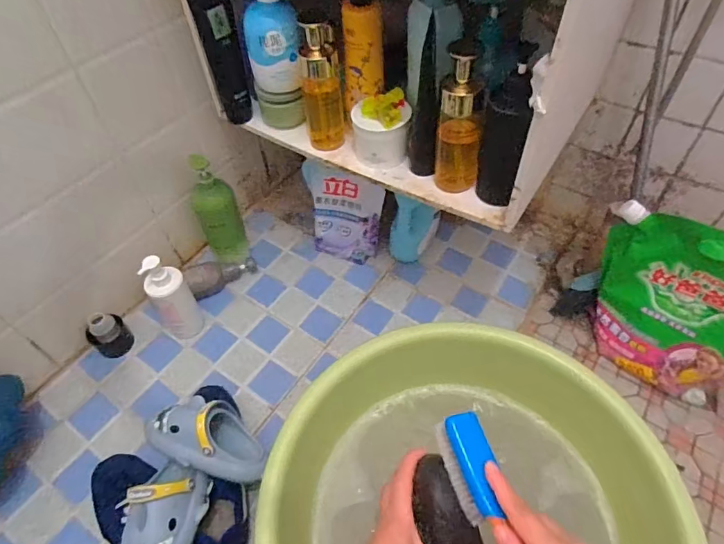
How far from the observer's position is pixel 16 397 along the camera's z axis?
0.78 m

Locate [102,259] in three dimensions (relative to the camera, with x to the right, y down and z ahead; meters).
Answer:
(-0.498, -0.025, 0.866)

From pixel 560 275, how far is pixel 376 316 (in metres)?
0.43

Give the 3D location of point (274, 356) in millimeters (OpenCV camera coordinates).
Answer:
(-172, 165, 887)

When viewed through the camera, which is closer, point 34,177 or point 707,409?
point 34,177

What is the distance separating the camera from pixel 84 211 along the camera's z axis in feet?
2.64

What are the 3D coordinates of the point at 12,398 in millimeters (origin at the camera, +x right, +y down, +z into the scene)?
(-595, 215, 768)

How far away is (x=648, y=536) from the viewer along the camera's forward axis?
45.9 centimetres

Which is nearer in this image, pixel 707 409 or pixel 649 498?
pixel 649 498

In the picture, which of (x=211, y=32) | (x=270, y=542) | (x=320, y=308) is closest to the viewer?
(x=270, y=542)

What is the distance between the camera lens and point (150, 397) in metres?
0.84

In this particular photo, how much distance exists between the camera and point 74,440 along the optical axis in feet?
2.58

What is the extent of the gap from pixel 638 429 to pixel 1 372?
3.062 ft

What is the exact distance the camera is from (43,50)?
0.64 metres

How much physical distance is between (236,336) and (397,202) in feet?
1.40

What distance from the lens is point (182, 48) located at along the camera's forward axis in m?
0.80

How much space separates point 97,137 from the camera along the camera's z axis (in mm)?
765

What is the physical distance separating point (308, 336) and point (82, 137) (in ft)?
1.73

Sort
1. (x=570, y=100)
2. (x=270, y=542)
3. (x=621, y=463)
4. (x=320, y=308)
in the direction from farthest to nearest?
1. (x=320, y=308)
2. (x=570, y=100)
3. (x=621, y=463)
4. (x=270, y=542)

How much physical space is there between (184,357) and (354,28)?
0.67 metres

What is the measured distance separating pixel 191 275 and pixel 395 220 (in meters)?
0.44

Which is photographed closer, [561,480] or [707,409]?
[561,480]

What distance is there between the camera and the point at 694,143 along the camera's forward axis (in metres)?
0.83
